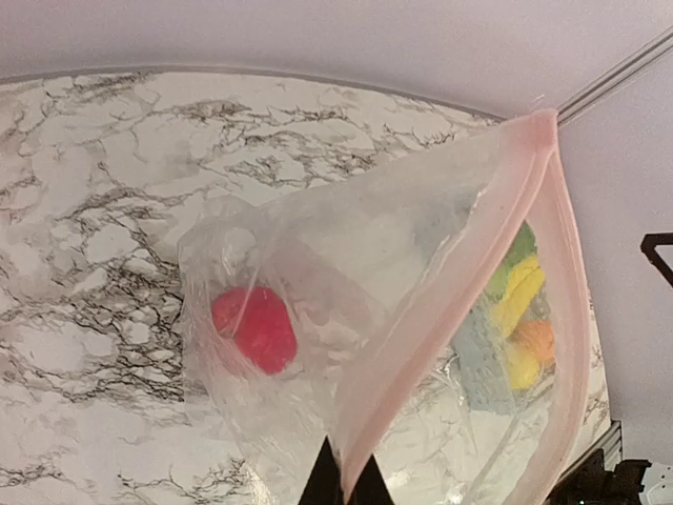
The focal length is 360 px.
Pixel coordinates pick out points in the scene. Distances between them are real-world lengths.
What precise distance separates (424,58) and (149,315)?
0.539 metres

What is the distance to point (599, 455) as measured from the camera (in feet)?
1.689

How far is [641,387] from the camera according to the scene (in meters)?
0.545

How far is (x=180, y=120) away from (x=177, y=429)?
350mm

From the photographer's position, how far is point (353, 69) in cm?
51.3

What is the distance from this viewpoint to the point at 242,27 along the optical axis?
1.282 ft

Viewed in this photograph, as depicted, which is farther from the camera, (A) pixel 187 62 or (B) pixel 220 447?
(A) pixel 187 62

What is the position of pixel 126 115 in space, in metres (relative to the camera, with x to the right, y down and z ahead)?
(-0.265, -0.176, 0.355)

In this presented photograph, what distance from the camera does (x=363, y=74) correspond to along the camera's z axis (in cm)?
52.6

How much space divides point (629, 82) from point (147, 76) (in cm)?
90.3

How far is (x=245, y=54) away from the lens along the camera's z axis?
437 mm

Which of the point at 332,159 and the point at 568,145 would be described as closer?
the point at 332,159

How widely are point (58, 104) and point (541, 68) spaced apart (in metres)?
0.792

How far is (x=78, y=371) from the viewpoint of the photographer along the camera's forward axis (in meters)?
0.265

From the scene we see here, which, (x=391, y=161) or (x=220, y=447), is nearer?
(x=220, y=447)

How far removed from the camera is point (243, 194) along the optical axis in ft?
1.281

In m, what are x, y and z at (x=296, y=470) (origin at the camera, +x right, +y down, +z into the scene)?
(-0.046, 0.206, 0.303)
